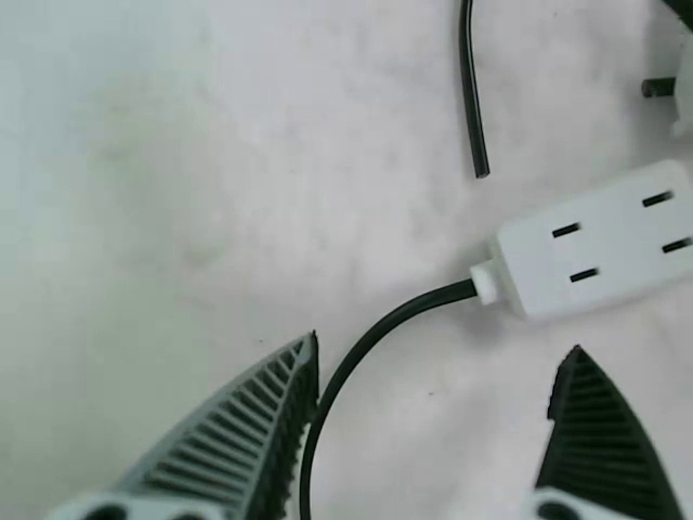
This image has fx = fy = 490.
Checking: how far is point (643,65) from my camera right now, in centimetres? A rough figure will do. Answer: Roughly 13 cm.
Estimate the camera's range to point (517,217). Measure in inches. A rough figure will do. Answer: 6 in from the camera.
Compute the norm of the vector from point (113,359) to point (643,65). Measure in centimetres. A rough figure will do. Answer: I'd say 18 cm.
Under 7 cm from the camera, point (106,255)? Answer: No.
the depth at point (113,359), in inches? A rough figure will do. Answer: About 7 in from the camera.
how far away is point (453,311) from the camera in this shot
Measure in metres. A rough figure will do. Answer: It's about 0.14 m away.
